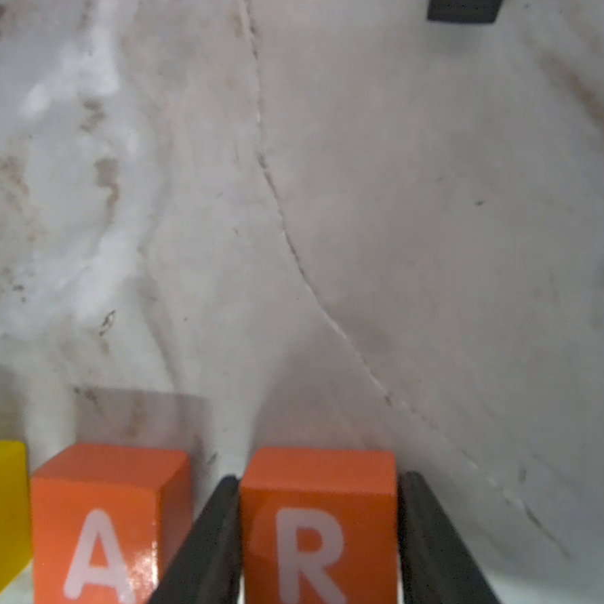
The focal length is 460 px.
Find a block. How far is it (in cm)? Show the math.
Position in the image: (320, 501)
Endpoints: (243, 547), (397, 547)
Apparent size = 397 - 243 = 154 px
True size ~ 2.8 cm
Distance = focal length * true size / apparent size = 460 * 2.8 / 154 = 8.4 cm
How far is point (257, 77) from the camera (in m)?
0.099
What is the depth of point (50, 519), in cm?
9.2
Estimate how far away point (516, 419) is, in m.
0.093
